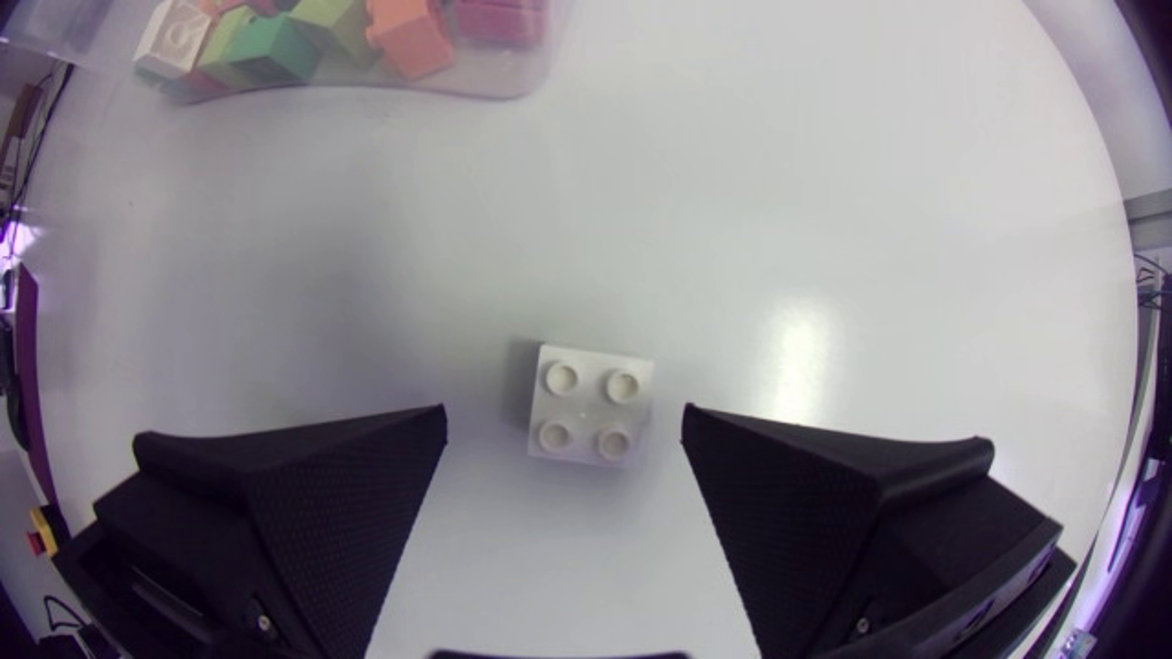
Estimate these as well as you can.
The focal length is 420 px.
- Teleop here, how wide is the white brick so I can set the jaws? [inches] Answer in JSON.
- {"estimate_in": 1.3}
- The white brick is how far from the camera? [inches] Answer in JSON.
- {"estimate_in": 4.4}
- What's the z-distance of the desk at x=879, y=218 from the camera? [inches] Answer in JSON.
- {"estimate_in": 5.0}
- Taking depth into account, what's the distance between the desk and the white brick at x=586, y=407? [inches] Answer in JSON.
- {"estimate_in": 5.3}
